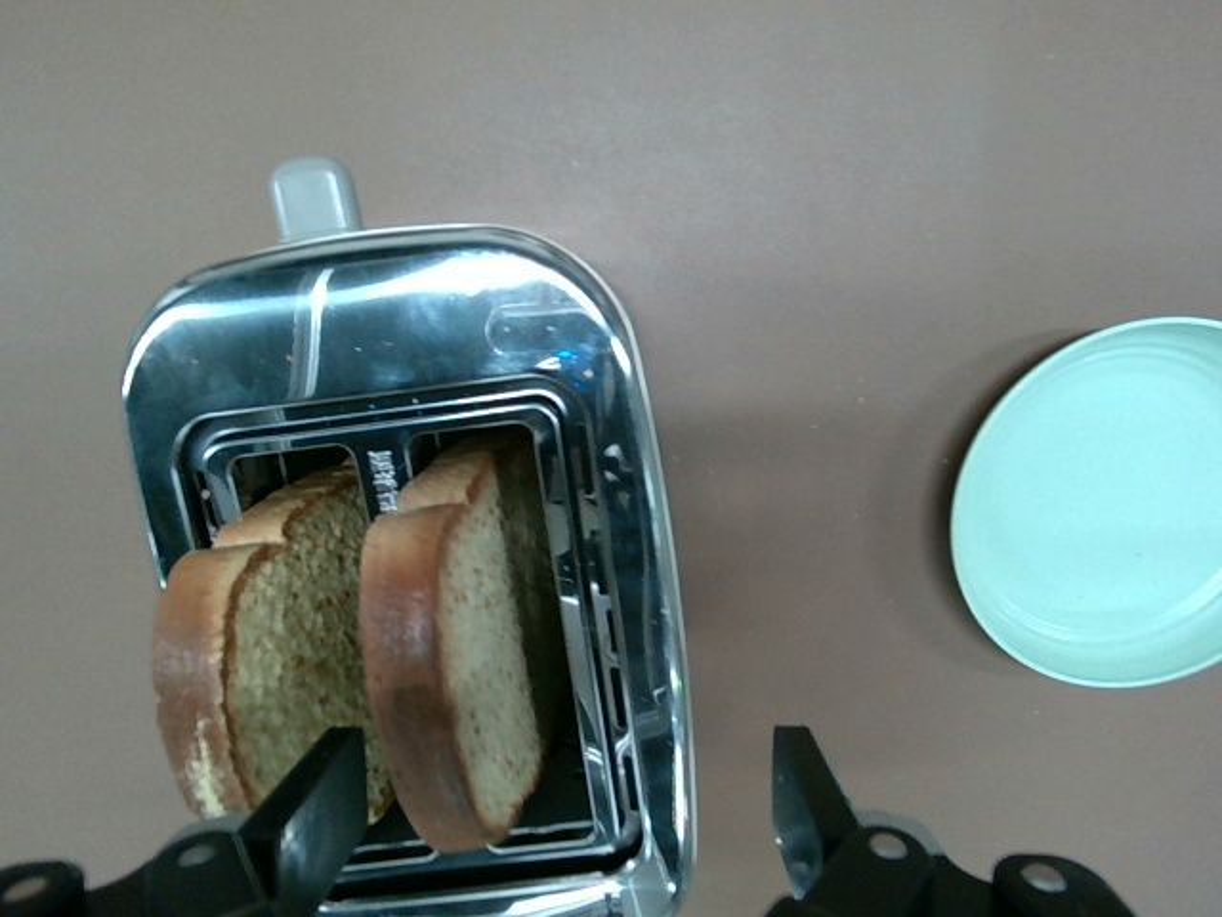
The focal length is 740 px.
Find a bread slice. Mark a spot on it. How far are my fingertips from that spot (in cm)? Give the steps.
Where the fingertips would meet: at (570, 746), depth ≈ 16.4 cm
Bread slice: at (461, 612), depth ≈ 18.7 cm
Ahead = object depth - fingertip depth = 18.7 - 16.4 = 2.3 cm
Right of the fingertips ≈ -2.9 cm
Down from the fingertips ≈ -2.6 cm
Straight-line distance = √(ahead² + right² + down²) = √(2.3² + (-2.9)² + (-2.6)²) = 4.5 cm
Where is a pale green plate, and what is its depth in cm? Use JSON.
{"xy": [1089, 491], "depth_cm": 39.2}
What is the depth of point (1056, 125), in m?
0.356
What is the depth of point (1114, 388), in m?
0.379
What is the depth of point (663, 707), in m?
0.231
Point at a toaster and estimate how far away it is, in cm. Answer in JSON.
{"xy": [354, 344], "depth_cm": 19.9}
